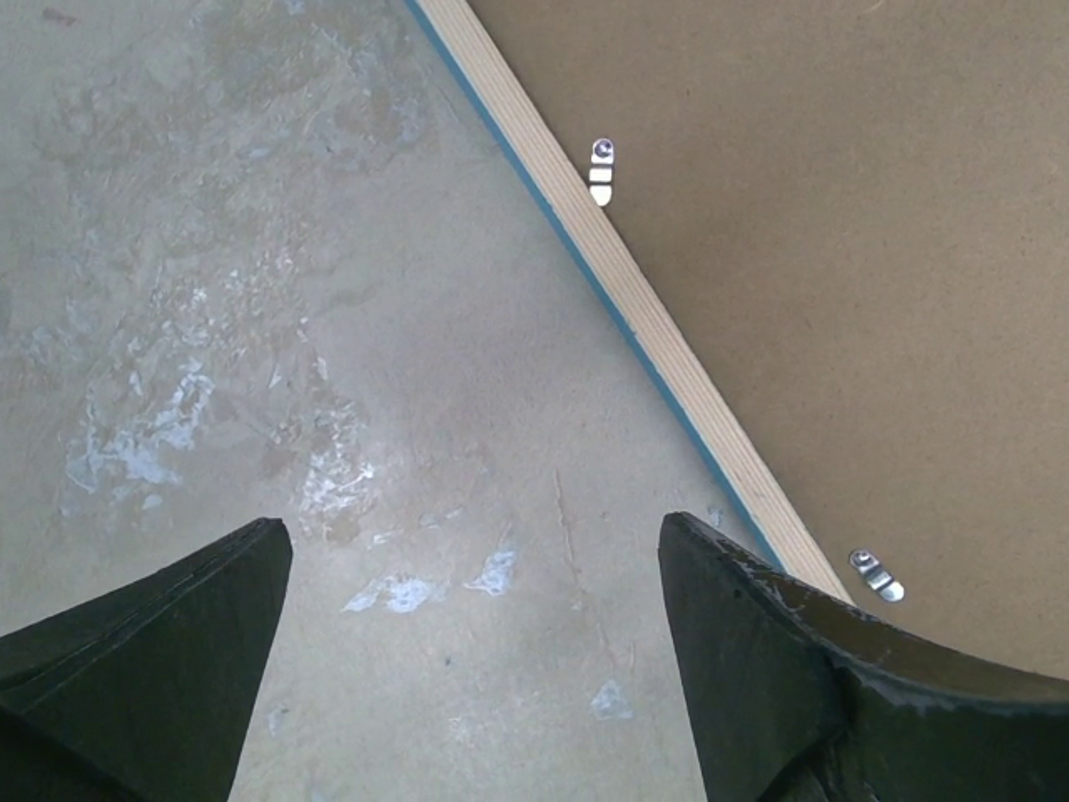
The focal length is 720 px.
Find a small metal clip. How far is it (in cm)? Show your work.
Position in the image: (877, 577)
Opposite edges: (853, 551), (898, 600)
Size in pixels = sqrt((898 - 853)^2 + (600 - 551)^2) = 67 px
Physical size: about 2.6 cm
Depth = focal length * physical size / size in pixels = 720 * 2.6 / 67 = 27.9 cm
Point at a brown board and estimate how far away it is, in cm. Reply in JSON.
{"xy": [906, 213], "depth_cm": 26.8}
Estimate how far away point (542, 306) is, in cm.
27.3
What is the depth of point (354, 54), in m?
0.266
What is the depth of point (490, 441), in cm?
27.7
